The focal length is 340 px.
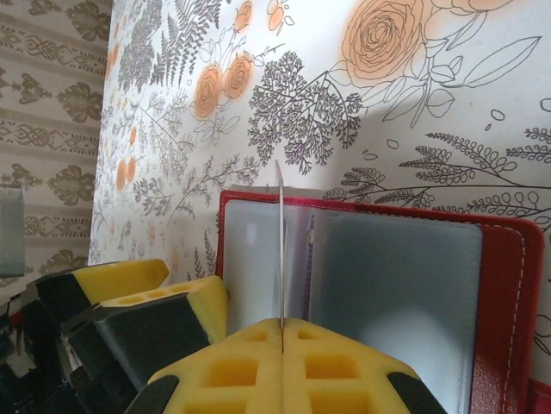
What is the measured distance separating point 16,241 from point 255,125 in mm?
129

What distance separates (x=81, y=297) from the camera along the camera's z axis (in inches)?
8.88

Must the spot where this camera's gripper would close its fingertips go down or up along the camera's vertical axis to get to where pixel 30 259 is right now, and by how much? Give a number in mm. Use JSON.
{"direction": "down", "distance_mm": 47}

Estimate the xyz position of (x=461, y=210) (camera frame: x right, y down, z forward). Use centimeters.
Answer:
(5.7, 0.1, 10.4)

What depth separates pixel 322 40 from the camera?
15.7 cm

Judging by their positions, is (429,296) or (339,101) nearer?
(429,296)

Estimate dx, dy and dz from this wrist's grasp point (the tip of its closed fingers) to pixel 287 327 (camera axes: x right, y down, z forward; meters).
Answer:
(0.001, -0.006, -0.010)

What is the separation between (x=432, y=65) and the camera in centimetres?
11.5

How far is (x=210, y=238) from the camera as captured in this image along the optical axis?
0.225 meters

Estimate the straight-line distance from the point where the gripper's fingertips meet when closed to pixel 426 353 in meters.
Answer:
0.046

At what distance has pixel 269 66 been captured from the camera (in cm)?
18.8

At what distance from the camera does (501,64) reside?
0.098 meters

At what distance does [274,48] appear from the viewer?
186 mm

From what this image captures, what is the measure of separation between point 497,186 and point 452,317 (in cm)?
4.0

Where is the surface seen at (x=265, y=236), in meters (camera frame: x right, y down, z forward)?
(-0.006, 0.014, 0.159)

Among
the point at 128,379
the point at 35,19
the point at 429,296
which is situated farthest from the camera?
the point at 35,19

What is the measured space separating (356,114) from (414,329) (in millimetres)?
84

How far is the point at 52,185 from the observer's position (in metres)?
0.544

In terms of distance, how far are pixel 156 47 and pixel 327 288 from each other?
12.68 inches

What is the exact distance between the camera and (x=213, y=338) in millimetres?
156

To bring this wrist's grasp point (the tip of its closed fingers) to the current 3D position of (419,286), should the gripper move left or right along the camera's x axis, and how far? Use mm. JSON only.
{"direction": "right", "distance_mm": 43}

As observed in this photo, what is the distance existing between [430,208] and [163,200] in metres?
0.237

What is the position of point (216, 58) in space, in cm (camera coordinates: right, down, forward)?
(-4.4, -10.5, 23.8)

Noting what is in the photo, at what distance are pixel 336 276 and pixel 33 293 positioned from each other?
175 mm

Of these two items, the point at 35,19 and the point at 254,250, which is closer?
the point at 254,250

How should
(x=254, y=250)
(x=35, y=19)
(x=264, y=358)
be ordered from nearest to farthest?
(x=264, y=358), (x=254, y=250), (x=35, y=19)

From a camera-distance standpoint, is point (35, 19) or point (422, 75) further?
point (35, 19)
